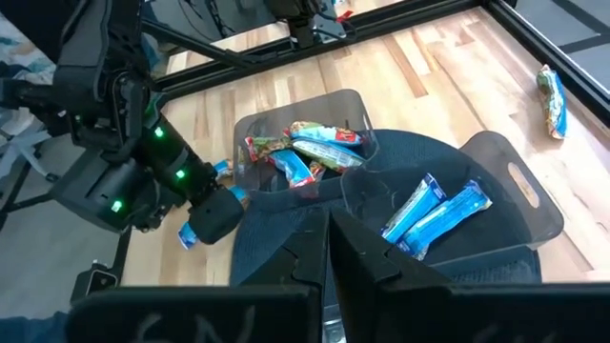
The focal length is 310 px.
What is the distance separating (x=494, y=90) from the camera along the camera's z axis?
497mm

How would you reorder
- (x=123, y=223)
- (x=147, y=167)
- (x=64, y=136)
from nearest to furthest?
1. (x=123, y=223)
2. (x=147, y=167)
3. (x=64, y=136)

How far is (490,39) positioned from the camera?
566 mm

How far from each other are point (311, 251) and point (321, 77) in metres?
0.59

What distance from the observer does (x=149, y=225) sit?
374mm

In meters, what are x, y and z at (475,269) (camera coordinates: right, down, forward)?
(0.189, 0.109, 0.339)

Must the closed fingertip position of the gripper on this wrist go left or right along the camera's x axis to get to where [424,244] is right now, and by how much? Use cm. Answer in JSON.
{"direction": "right", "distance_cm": 13.2}

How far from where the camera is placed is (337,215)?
0.10m

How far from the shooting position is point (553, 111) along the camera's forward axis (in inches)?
16.48

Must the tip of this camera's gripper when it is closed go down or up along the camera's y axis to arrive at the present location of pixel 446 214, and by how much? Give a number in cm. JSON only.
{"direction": "down", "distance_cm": 3.6}

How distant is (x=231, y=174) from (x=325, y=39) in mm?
356

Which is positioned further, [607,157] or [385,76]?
[385,76]

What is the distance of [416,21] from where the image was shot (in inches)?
25.20

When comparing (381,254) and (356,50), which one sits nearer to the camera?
(381,254)

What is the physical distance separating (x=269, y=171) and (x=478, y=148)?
0.30 m

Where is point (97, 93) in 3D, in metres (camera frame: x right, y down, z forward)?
(-0.175, -0.065, 0.263)

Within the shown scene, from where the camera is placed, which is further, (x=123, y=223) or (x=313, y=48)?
(x=313, y=48)

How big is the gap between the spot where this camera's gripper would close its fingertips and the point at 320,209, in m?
0.34

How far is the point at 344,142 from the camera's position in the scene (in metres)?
0.46

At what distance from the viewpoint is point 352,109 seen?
476mm

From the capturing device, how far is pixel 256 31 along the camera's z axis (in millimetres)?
780

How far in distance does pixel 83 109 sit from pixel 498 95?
55.4cm

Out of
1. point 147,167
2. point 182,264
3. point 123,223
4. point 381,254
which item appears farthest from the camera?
point 182,264

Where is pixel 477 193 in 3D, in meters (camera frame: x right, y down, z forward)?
(0.218, 0.030, 0.385)

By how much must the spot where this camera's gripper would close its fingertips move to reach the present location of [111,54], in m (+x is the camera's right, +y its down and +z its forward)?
(-0.177, -0.118, 0.158)

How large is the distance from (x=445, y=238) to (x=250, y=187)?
0.903ft

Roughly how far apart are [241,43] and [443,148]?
552 millimetres
